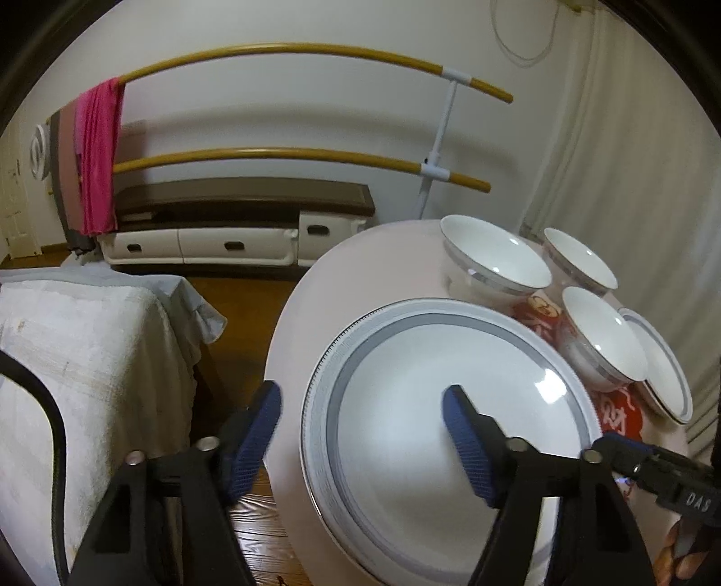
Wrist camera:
From the viewpoint, the point at (x=196, y=235) is farther than the point at (x=155, y=392) by approximately 625 mm.
Of the point at (x=352, y=542) and the point at (x=509, y=180), the shallower in depth is the point at (x=352, y=542).
The segment joining the point at (x=359, y=94) and the point at (x=286, y=460) has a length of 1483 mm.
Comparing the point at (x=359, y=94) with the point at (x=403, y=378), the nearer to the camera is the point at (x=403, y=378).
The estimated depth of the point at (x=286, y=460) from the camera is 136 mm.
